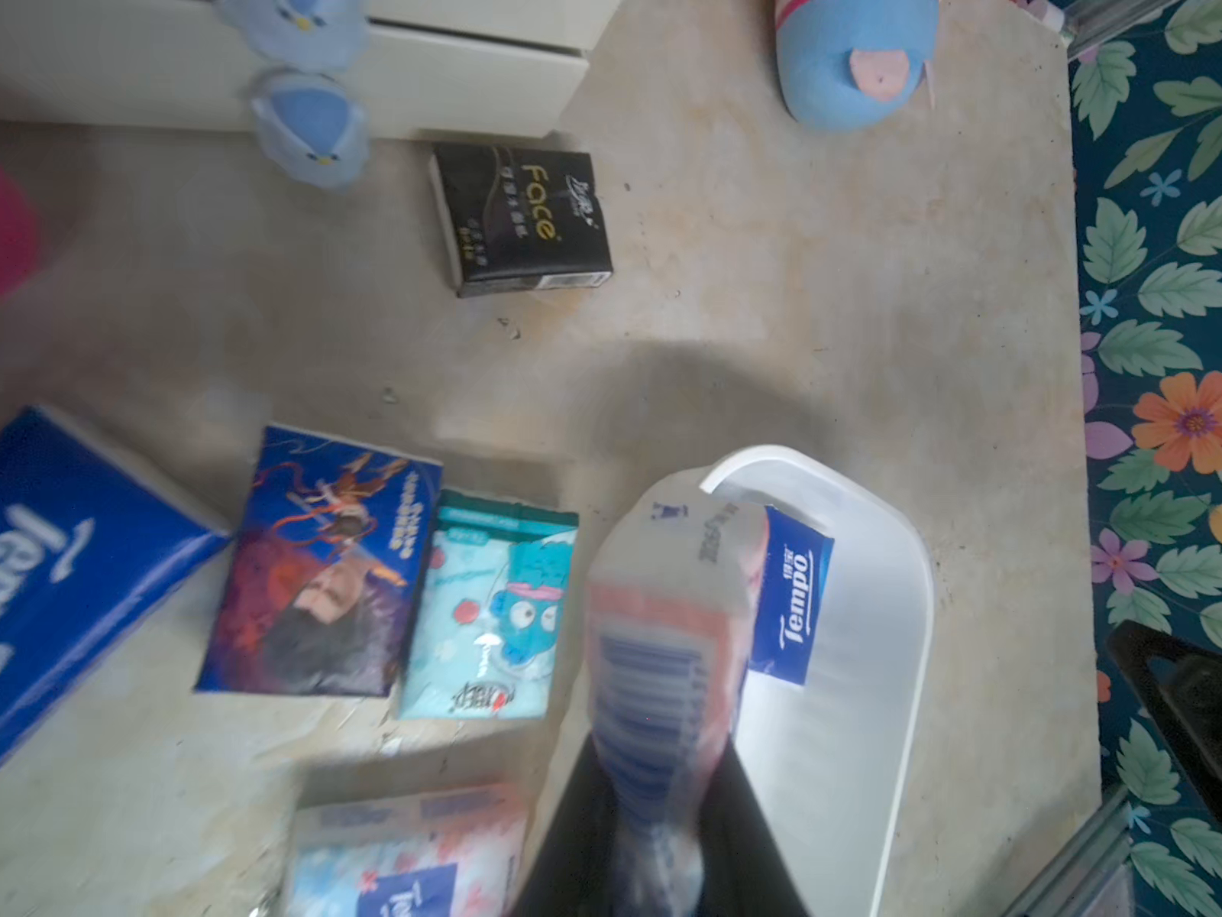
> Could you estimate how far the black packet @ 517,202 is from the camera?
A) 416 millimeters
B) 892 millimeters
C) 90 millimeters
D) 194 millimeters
D
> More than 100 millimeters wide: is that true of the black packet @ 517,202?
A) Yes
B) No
B
